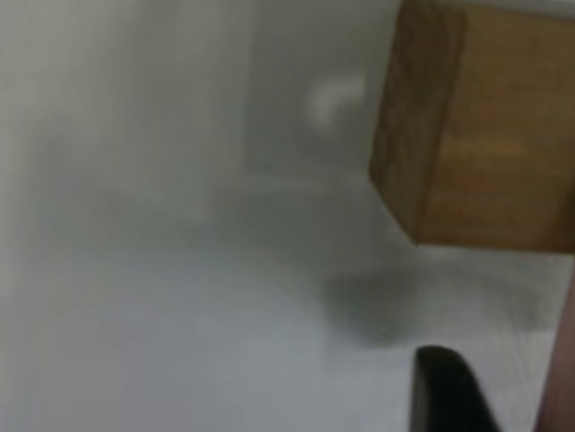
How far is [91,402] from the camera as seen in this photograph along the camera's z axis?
15.4 centimetres

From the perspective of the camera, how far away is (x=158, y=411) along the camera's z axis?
156 mm

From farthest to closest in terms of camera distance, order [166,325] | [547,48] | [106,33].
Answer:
1. [166,325]
2. [106,33]
3. [547,48]

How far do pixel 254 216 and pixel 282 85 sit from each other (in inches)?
1.05

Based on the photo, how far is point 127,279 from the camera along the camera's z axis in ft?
0.475

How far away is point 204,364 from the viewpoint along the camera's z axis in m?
0.154

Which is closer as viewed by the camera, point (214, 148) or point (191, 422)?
point (214, 148)

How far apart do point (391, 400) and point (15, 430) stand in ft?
0.275

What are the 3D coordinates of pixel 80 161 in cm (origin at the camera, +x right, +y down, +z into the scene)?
(-4.0, -1.0, 13.6)

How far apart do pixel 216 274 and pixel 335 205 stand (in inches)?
1.14

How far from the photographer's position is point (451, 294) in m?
0.154

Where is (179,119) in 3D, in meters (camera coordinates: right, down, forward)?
(-0.021, -0.018, 0.135)

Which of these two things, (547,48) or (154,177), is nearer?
(547,48)

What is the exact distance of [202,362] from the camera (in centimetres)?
15.3

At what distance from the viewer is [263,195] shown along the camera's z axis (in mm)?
142

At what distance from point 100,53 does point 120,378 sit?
0.226 ft

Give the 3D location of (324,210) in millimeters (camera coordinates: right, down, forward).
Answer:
(8, -1, 145)

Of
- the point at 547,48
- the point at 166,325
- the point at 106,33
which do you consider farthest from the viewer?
the point at 166,325

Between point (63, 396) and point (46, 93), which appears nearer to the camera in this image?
point (46, 93)

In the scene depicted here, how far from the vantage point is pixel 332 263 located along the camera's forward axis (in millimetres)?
149

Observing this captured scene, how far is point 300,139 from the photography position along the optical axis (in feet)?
0.457

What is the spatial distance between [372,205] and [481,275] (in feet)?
0.098

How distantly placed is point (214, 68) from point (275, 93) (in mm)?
12
